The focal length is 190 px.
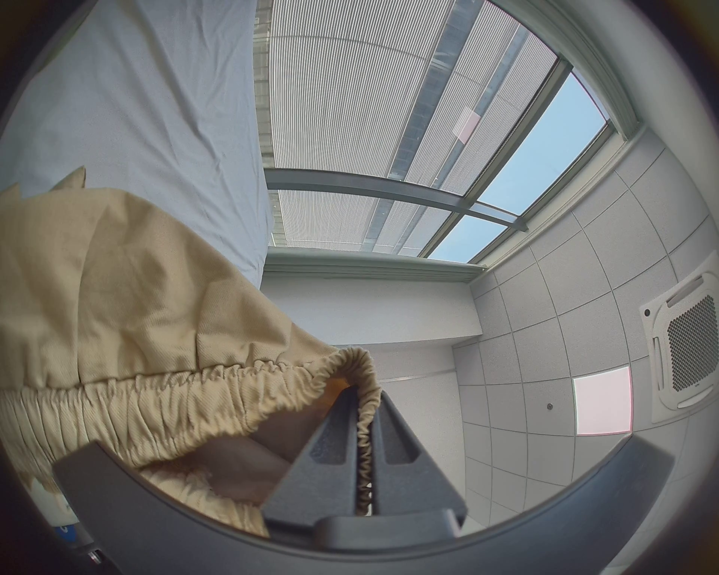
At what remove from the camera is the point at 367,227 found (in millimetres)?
1752

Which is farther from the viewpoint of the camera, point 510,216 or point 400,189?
point 510,216

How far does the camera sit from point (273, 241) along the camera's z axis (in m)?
1.77

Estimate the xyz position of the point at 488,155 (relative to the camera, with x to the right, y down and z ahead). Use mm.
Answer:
(1005, -1025, 1143)

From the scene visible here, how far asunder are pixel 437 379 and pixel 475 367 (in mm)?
599

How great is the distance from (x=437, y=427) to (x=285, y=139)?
145.01 inches

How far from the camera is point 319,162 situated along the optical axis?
120.9cm

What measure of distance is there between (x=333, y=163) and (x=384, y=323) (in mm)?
1659

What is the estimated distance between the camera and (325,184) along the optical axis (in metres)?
1.24

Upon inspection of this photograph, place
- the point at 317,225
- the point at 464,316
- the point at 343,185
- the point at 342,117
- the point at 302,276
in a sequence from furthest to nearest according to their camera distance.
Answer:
the point at 464,316 > the point at 302,276 > the point at 317,225 > the point at 343,185 > the point at 342,117

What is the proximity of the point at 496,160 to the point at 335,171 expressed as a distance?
1.26 metres

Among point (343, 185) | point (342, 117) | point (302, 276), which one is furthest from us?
point (302, 276)

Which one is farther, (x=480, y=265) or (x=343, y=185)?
(x=480, y=265)

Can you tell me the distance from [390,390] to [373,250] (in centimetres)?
183.3

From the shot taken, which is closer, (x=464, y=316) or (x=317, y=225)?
(x=317, y=225)

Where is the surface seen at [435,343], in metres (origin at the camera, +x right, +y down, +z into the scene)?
(1.054, 0.771, 2.504)

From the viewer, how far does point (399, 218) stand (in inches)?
65.85

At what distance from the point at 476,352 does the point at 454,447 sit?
1.56 meters

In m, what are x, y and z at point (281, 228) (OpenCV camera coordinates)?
(-0.698, -0.532, 1.650)

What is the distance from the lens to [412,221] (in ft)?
5.67

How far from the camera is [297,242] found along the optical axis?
184.7 centimetres

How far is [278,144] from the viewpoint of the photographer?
103.8 centimetres

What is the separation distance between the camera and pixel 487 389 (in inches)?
83.78
